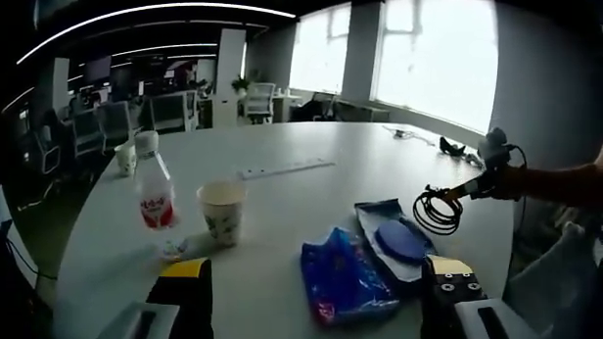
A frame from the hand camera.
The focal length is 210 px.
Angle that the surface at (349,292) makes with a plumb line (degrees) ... 48
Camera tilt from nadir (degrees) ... 67
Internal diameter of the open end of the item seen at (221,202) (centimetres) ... 6.0
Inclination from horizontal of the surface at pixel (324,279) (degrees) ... 8
